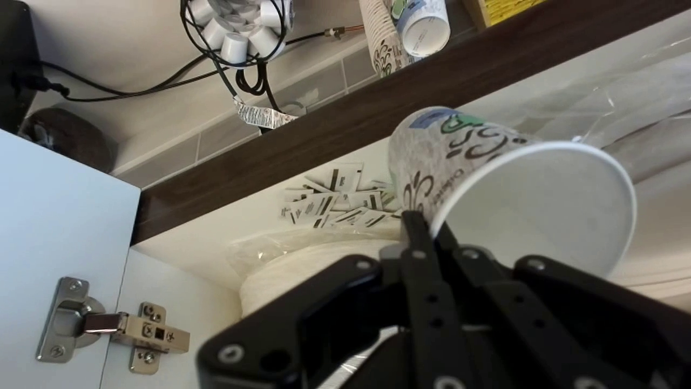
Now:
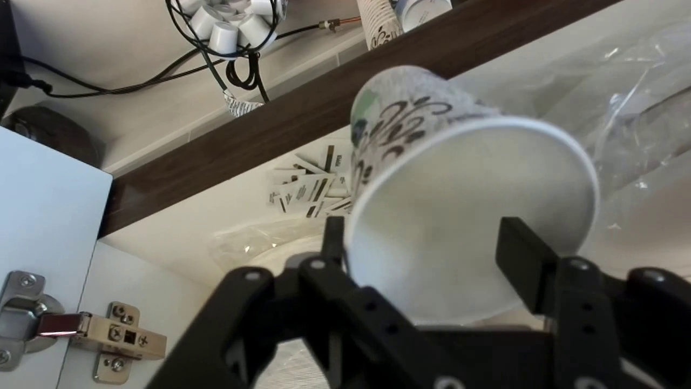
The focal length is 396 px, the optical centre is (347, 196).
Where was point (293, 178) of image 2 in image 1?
[303, 196]
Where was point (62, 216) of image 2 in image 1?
[100, 227]
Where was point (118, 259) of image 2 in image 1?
[147, 264]
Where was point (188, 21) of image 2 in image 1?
[200, 32]
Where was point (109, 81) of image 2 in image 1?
[123, 83]
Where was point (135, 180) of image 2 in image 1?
[160, 193]
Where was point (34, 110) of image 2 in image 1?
[52, 112]
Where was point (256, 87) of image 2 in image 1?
[264, 93]
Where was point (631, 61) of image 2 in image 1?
[587, 109]
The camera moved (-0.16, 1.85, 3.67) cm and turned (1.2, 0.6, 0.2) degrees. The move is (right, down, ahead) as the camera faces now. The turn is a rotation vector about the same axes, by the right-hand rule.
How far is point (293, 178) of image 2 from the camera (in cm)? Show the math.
Same point in image 1: (303, 196)
Lens distortion: small
Corrected for the turn = (303, 196) rotated by (-1.2, -0.6, -0.2) degrees = (299, 204)
Parallax in y = 204 - 178 = 26 px
Pixels from centre = 204 - 196 = 8 px
Depth = (focal length * move down - pixels from centre * move ahead) / parallax = (396 * 1.85 - 8 * 3.67) / 26 = (732.6 - 29.36) / 26 = 703.24 / 26 = 27.0 cm
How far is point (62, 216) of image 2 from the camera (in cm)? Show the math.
Same point in image 1: (100, 227)
Lens distortion: small
Corrected for the turn = (100, 227) rotated by (-1.2, -0.6, -0.2) degrees = (94, 236)
Parallax in x = 94 - 62 = 32 px
Pixels from centre = 94 - 347 = -253 px
Depth = (focal length * move right - pixels from centre * move ahead) / parallax = (396 * (-0.16) - (-253) * 3.67) / 32 = (-63.36 - (-928.51)) / 32 = 865.15 / 32 = 27.0 cm
